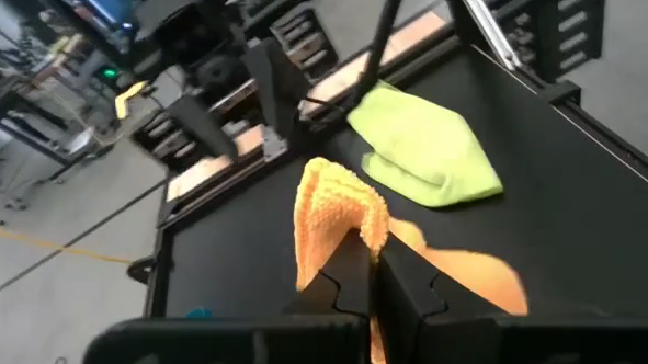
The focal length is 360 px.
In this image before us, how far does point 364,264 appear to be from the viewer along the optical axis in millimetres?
78

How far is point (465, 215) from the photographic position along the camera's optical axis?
43.7 centimetres

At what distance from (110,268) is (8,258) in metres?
2.031

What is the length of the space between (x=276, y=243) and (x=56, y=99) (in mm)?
4840

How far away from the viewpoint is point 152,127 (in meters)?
0.293

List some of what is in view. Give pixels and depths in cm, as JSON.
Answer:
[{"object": "orange towel", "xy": [339, 202], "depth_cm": 10.1}]

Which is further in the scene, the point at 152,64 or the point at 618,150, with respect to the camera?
the point at 152,64

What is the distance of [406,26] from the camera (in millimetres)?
752

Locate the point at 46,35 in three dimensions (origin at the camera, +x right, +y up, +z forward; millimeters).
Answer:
(-3269, 1726, 4272)

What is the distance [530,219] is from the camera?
0.393 m

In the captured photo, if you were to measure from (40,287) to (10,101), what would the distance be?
77.32 inches

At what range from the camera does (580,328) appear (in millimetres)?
34

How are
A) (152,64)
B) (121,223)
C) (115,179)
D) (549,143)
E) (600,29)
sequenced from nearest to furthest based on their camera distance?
(549,143)
(600,29)
(152,64)
(121,223)
(115,179)

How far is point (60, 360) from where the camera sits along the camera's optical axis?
87.69 inches

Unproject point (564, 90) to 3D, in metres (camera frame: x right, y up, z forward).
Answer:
(0.321, 0.122, 0.459)

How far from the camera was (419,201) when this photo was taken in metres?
0.478

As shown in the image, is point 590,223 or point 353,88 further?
point 353,88

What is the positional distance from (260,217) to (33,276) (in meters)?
3.541
